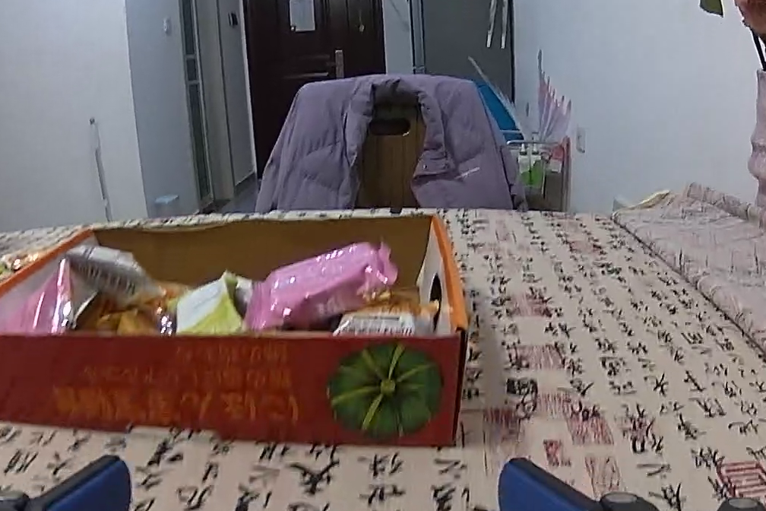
What's the depth of the pink snack packet at (308, 292) in this frame in centimetres? Reply in plain English.
The camera is separated from the pink snack packet at (308, 292) by 32.0 cm.
Whats the length of the pink snack packet at (308, 292)
Give it in centimetres. Reply in plain English.
Lengthwise, the pink snack packet at (308, 292) comes in at around 9.1 cm.
Which of the red box at (270, 385) or the purple jacket at (464, 169) is the shorter distance from the camera? Reply in plain English.
The nearer to the camera, of the red box at (270, 385) and the purple jacket at (464, 169), is the red box.
